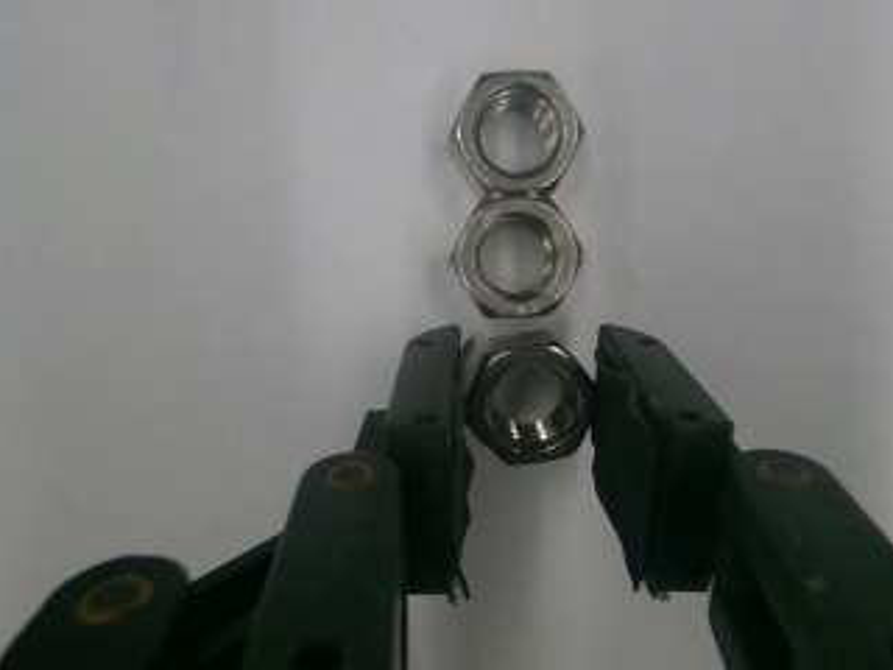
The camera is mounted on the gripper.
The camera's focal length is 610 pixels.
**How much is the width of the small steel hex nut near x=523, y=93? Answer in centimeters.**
2.2

